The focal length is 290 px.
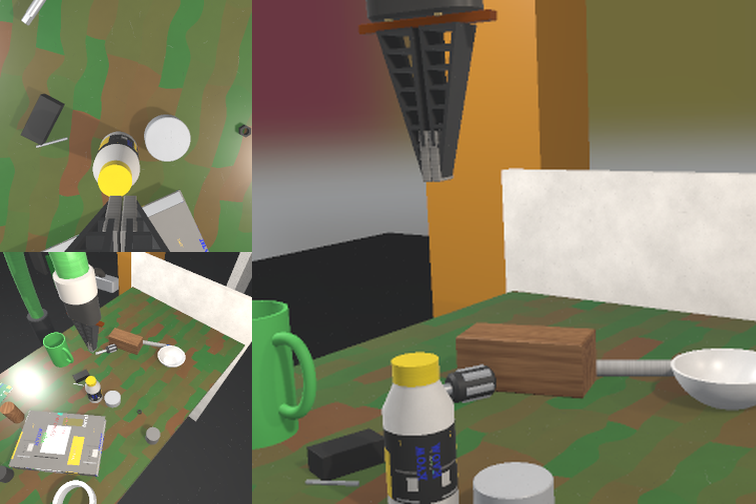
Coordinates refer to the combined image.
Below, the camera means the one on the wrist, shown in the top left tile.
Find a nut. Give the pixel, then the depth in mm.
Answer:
[241,130], 342 mm

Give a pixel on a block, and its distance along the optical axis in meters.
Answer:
(42, 119), 0.329 meters

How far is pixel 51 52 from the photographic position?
0.334 metres

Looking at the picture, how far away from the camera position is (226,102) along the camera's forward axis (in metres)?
0.343

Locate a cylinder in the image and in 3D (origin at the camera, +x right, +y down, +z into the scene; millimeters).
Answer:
(167, 137), at (48, 13, 329)

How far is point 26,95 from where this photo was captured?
344mm

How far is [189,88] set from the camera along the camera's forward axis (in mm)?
340

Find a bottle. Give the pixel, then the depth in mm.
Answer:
[116, 164], 252 mm

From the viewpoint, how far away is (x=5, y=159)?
358mm

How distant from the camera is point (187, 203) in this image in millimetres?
367

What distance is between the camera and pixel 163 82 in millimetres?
339
